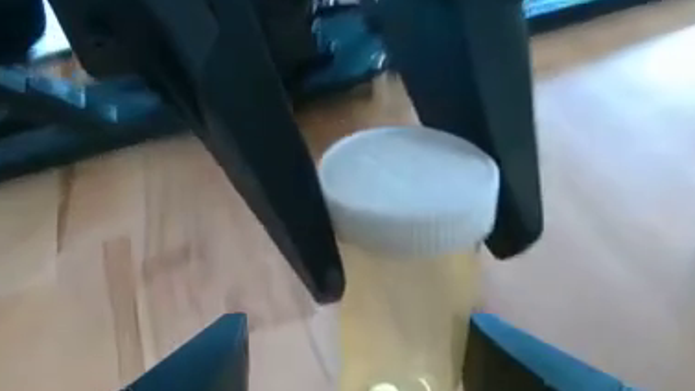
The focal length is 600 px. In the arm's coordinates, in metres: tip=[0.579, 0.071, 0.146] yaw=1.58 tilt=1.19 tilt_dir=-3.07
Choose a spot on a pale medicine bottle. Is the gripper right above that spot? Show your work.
Pale medicine bottle: pixel (443, 203)
Spot straight below the gripper: (362, 333)
Error right in the image ~ 0.015 m
Error up in the image ~ -0.001 m
Image right, in the arm's axes = (cos(yaw), sin(yaw)) = (cos(1.58), sin(1.58)) = (-0.009, 1.000)
Image up, in the arm's axes = (-sin(yaw), cos(yaw)) = (-1.000, -0.009)
Move = error right * image right + error up * image up = 0.015 * (-0.009, 1.000) + (-0.001) * (-1.000, -0.009) = (0.001, 0.015) m
New position = tip + move = (0.579, 0.071) + (0.001, 0.015) = (0.580, 0.086) m
Length of the move = sqrt(0.001**2 + 0.015**2) = 0.015 m
Lined up (within 0.02 m)? 0.015 < 0.02, so yes
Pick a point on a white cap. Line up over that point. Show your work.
White cap: pixel (380, 185)
Spot straight below the gripper: (362, 333)
Error right in the image ~ 0.006 m
Error up in the image ~ 0.005 m
Image right, in the arm's axes = (cos(yaw), sin(yaw)) = (cos(1.58), sin(1.58)) = (-0.009, 1.000)
Image up, in the arm's axes = (-sin(yaw), cos(yaw)) = (-1.000, -0.009)
Move = error right * image right + error up * image up = 0.006 * (-0.009, 1.000) + 0.005 * (-1.000, -0.009) = (-0.005, 0.006) m
New position = tip + move = (0.579, 0.071) + (-0.005, 0.006) = (0.574, 0.077) m
Length of the move = sqrt((-0.005)**2 + 0.006**2) = 0.008 m
Lined up before moving (within 0.02 m)? 0.008 < 0.02, so yes
